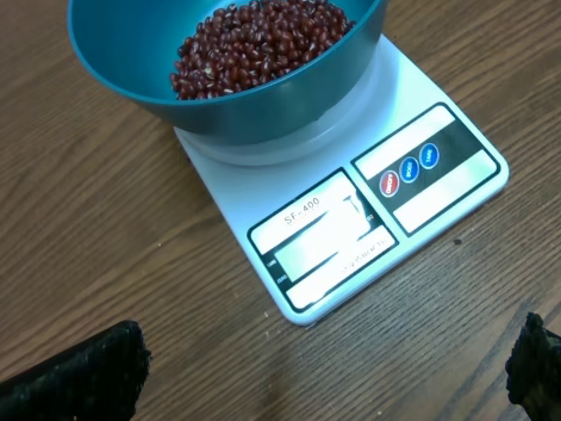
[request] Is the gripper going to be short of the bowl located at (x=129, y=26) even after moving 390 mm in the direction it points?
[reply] nope
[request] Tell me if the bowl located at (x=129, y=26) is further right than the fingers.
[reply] nope
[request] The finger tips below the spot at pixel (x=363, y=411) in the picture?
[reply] nope
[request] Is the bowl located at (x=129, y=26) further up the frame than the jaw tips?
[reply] yep
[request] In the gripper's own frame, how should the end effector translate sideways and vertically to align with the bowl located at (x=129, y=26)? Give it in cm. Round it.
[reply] left 12, up 7
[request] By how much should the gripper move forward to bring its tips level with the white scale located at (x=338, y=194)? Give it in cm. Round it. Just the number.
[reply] 13
